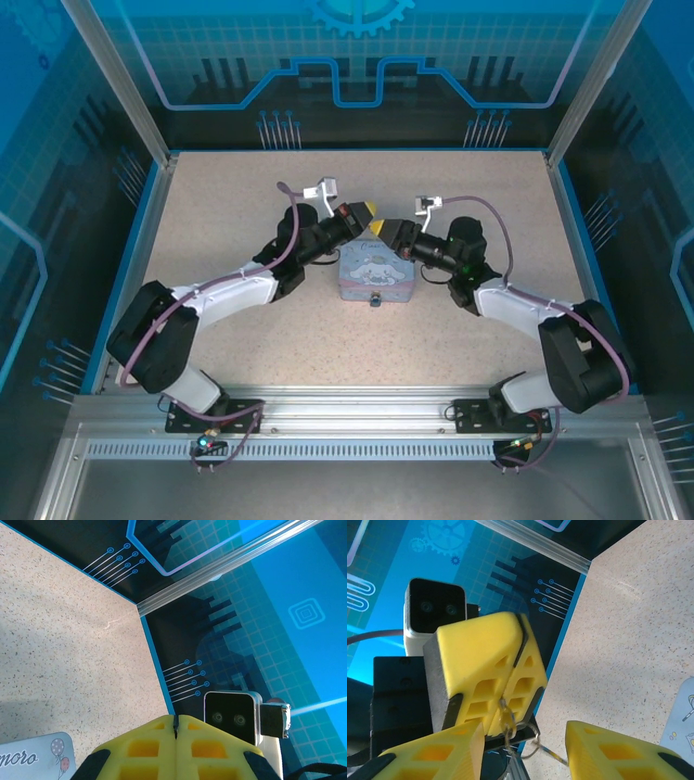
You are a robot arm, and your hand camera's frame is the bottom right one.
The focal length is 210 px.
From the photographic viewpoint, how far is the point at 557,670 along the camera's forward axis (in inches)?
26.30

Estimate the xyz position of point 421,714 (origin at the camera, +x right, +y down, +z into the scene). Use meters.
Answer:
(-0.059, 0.037, 0.125)

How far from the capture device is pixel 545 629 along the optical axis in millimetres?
781

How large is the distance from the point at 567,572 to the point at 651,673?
56.9cm

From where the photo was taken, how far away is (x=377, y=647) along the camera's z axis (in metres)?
0.661

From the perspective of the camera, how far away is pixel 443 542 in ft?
2.270

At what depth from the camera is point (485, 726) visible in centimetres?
10.4

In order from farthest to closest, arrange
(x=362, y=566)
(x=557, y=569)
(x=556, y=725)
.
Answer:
(x=557, y=569) → (x=362, y=566) → (x=556, y=725)

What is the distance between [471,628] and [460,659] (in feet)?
0.044

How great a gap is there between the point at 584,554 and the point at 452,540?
0.456 m

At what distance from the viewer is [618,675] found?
39.4 centimetres

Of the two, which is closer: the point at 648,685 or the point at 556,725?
the point at 648,685

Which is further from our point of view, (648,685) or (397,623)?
(397,623)

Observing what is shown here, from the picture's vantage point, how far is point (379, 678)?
4.79 inches

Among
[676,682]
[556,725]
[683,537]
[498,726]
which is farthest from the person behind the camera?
[556,725]

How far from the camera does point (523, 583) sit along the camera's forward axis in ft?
2.482

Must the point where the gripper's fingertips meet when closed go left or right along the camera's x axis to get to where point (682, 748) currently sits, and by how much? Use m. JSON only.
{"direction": "right", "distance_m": 0.134}

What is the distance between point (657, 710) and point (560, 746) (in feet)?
0.854

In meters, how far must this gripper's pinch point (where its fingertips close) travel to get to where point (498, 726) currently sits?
0.021

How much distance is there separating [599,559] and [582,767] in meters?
0.724

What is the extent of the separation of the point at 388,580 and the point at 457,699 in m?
0.738

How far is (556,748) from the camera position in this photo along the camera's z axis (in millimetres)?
502

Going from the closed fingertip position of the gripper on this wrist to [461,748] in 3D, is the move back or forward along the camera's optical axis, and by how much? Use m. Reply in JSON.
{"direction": "back", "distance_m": 0.026}

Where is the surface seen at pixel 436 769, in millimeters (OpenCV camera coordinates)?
(-23, 32, 57)

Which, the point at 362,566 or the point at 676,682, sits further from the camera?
the point at 362,566

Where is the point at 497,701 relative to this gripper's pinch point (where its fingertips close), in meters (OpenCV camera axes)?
(-0.012, -0.012, 0.005)

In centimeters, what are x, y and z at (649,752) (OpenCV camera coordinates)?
(3.9, 3.0, 6.3)
